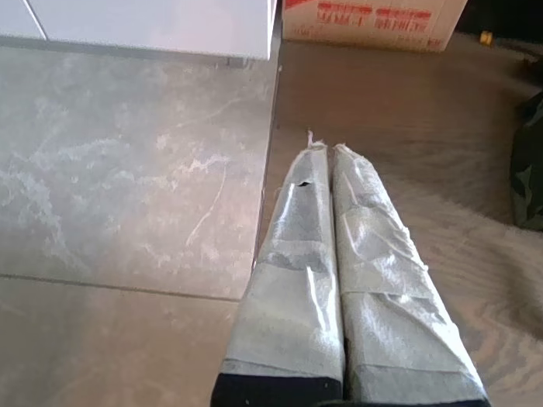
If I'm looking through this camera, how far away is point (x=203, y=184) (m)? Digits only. 0.817
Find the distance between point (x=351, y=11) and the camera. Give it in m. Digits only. 0.857
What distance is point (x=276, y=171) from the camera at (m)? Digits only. 0.831
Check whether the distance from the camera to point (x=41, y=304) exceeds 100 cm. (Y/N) N.
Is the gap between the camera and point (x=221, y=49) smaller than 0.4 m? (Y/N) N.
